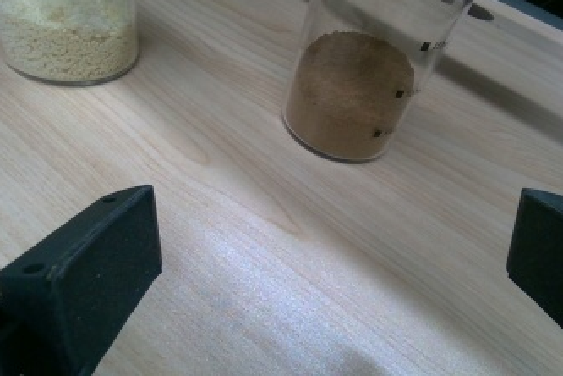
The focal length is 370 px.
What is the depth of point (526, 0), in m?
1.544
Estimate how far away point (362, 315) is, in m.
0.123
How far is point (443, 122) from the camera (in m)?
0.220
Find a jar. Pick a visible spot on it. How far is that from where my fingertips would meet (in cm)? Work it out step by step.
Where the fingertips would meet: at (329, 201), depth ≈ 11.2 cm
Jar: at (384, 14), depth ≈ 12.6 cm
Forward = object depth - fingertip depth = 12.6 - 11.2 = 1.4 cm
Right of the fingertips ≈ 2.0 cm
Down from the fingertips ≈ -6.3 cm
Total distance = √(forward² + right² + down²) = √(1.4² + 2.0² + (-6.3)²) = 6.8 cm
